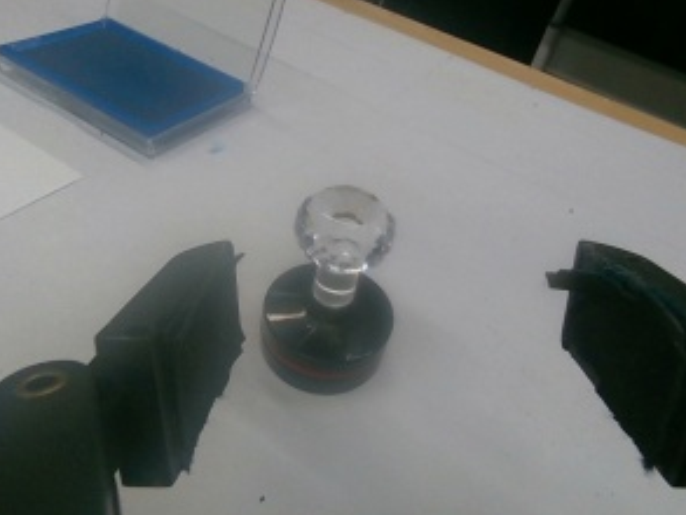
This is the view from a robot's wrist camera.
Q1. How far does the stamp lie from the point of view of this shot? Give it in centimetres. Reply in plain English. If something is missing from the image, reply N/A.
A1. 19.7 centimetres.

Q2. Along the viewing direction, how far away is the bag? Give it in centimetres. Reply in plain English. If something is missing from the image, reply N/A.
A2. N/A

